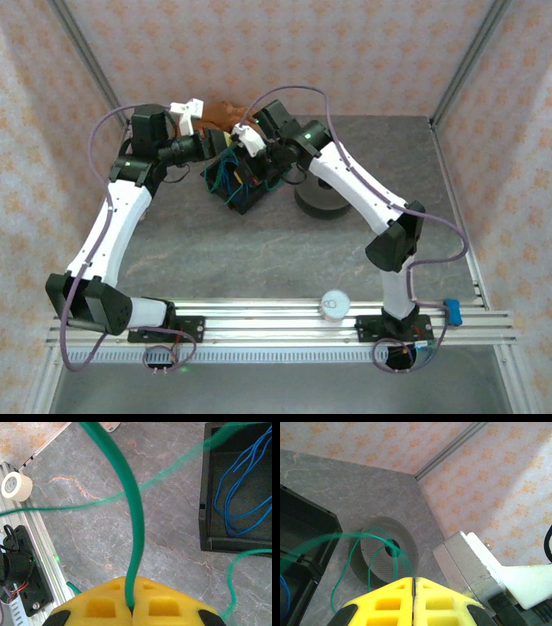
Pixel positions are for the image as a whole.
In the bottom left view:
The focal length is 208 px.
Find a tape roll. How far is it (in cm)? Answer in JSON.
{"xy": [17, 486], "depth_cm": 48.7}
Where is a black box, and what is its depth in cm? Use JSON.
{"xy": [206, 489], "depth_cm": 27.5}
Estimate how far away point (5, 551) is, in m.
0.472
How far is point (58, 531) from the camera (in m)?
0.455
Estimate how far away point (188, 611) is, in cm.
6.3
